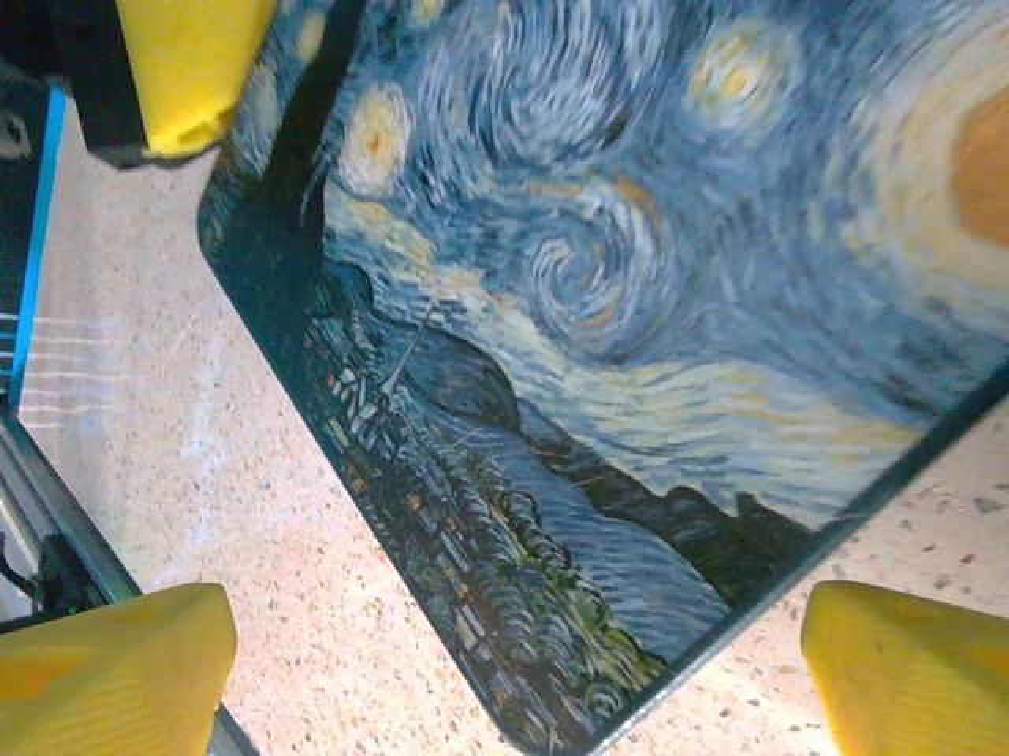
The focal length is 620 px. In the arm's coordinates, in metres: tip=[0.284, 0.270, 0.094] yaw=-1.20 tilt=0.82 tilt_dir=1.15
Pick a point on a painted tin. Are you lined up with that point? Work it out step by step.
Painted tin: pixel (629, 315)
Where the gripper would land if lowered straight down: (548, 601)
Offset right in the picture ≈ 0.017 m
Offset up in the picture ≈ 0.044 m
Picture right, in the arm's axes = (cos(yaw), sin(yaw)) = (cos(-1.20), sin(-1.20)) = (0.362, -0.932)
Picture up, in the arm's axes = (-sin(yaw), cos(yaw)) = (0.932, 0.362)
Move = offset right × picture right + offset up × picture up = 0.017 × (0.362, -0.932) + 0.044 × (0.932, 0.362) = (0.047, 0.000) m
Target = tip + move = (0.284, 0.270) + (0.047, 0.000) = (0.331, 0.270) m
Length of the move = √(0.047² + 0.000²) = 0.047 m
Lined up (within 0.02 m)? 0.047 ≥ 0.02, so no
